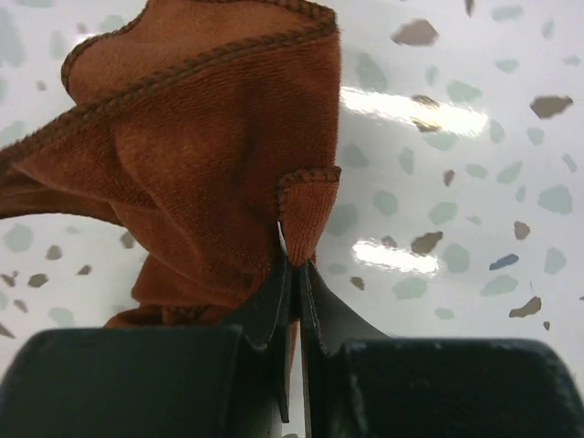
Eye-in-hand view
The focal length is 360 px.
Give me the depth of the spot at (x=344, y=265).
Approximately 207 mm.
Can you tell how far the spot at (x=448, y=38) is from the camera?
Approximately 172 mm.
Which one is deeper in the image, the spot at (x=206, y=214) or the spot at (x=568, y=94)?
The spot at (x=568, y=94).
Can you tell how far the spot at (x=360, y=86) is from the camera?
Approximately 180 mm.
